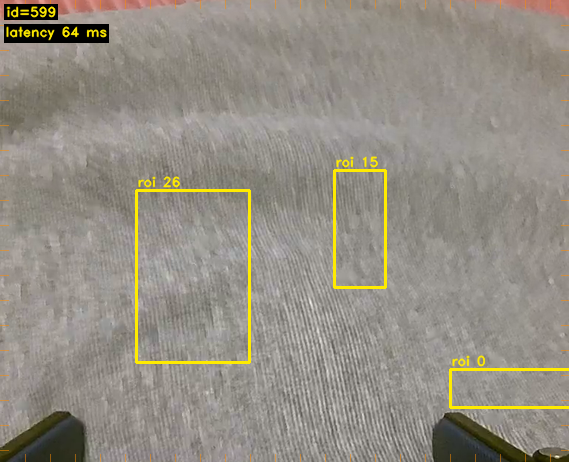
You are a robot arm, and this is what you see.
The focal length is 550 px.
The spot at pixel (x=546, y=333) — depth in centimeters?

18.9 centimetres

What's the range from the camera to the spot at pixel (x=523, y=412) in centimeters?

16.8 centimetres

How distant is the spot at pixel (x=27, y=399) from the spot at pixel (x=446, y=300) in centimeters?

14.2 centimetres

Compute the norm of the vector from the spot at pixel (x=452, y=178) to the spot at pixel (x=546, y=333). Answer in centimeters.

7.4 centimetres

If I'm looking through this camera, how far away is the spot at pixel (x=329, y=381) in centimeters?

16.3 centimetres

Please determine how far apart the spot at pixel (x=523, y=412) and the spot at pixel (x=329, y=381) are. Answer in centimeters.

6.9 centimetres

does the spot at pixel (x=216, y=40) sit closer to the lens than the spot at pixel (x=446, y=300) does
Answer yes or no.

no

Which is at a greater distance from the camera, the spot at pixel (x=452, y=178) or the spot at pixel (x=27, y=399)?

the spot at pixel (x=452, y=178)

